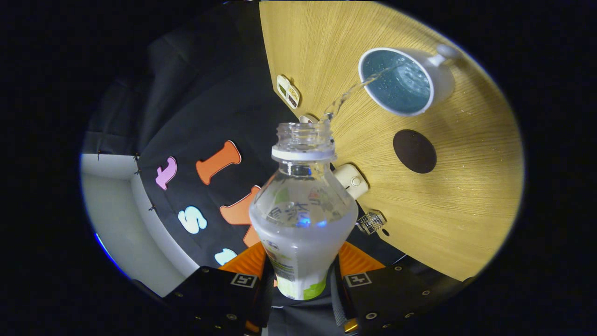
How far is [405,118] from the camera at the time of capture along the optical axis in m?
0.234

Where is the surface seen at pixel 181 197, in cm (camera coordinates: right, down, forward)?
(-80.9, 18.0, 77.3)

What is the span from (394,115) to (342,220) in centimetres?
29.8

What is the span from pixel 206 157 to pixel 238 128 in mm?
273

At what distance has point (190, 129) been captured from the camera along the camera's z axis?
76.3 centimetres

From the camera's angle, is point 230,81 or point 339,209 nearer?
point 339,209

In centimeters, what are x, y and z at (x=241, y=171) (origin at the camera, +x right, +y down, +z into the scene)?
(-32.1, -1.3, 76.8)

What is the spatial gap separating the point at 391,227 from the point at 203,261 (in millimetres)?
1262

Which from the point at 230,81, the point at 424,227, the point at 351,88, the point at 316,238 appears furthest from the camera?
the point at 230,81

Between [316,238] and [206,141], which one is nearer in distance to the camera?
[316,238]

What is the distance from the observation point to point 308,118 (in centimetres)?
58.1

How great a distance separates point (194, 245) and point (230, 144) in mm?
867

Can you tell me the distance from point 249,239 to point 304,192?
85.6 centimetres

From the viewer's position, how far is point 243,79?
0.755 metres

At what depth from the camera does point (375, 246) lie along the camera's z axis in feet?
2.607

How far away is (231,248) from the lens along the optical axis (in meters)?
0.771

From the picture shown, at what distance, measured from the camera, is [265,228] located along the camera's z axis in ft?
0.239

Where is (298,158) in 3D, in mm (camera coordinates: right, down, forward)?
(-2, -9, 75)

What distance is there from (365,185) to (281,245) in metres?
0.470

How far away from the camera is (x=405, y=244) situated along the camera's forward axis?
535mm

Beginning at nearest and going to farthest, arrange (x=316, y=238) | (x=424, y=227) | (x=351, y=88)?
(x=316, y=238)
(x=351, y=88)
(x=424, y=227)

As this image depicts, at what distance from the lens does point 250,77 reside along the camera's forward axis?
756 millimetres

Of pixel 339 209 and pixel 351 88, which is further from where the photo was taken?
pixel 351 88
